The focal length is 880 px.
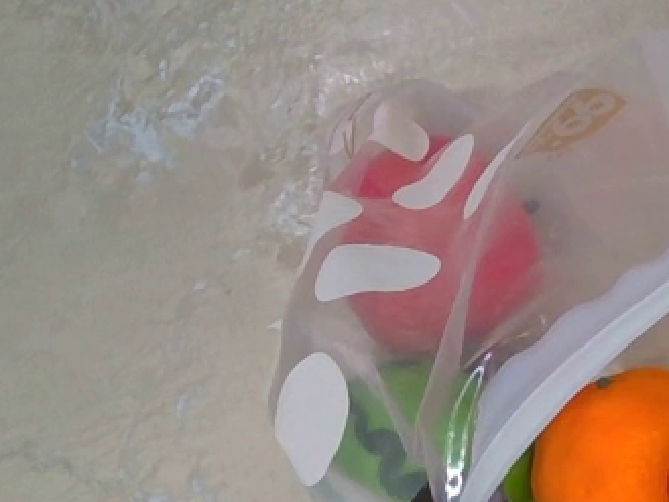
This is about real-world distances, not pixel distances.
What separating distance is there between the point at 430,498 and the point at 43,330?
333 millimetres

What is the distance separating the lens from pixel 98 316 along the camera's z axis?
1.357ft

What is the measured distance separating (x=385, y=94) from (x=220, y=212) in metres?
0.088

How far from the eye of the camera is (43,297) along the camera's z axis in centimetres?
42.4

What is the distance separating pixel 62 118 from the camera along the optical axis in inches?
16.61

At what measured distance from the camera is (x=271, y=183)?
1.264ft

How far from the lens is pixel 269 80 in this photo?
15.22 inches

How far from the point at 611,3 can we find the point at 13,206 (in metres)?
0.276

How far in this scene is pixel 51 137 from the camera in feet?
1.389

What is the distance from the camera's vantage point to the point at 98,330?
414mm

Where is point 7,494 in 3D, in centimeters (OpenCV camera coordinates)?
(-14.8, 11.4, 43.0)

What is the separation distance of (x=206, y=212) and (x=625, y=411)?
0.704 feet

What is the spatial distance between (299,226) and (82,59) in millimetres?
124

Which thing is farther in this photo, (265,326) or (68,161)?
(68,161)

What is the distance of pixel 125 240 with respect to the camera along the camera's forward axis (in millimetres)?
410

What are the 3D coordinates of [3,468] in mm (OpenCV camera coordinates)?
(-150, 102, 430)

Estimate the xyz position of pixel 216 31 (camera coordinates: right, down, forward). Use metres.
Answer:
(-0.047, -0.091, 0.396)

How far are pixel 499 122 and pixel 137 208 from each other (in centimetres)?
16.5

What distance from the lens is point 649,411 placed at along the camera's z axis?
23.7 cm
